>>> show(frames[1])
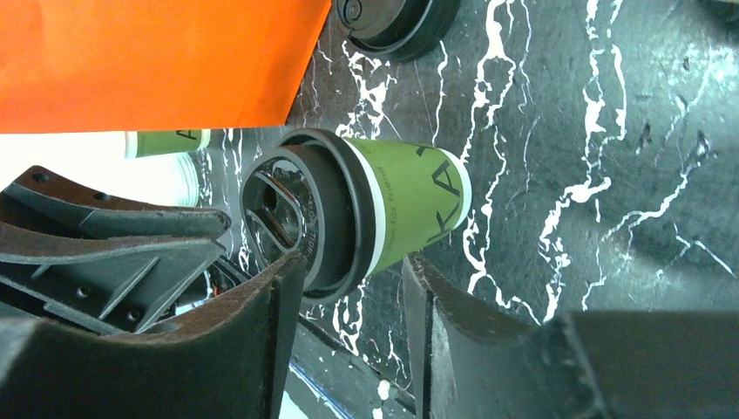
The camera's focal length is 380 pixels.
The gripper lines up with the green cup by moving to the left.
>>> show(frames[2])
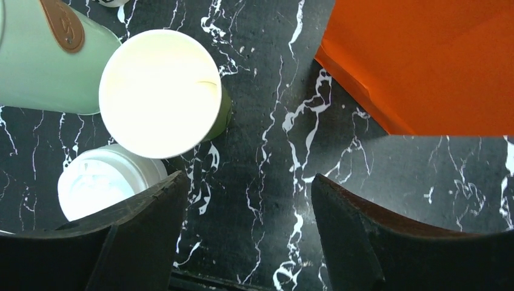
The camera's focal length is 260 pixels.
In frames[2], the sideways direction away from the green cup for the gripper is right.
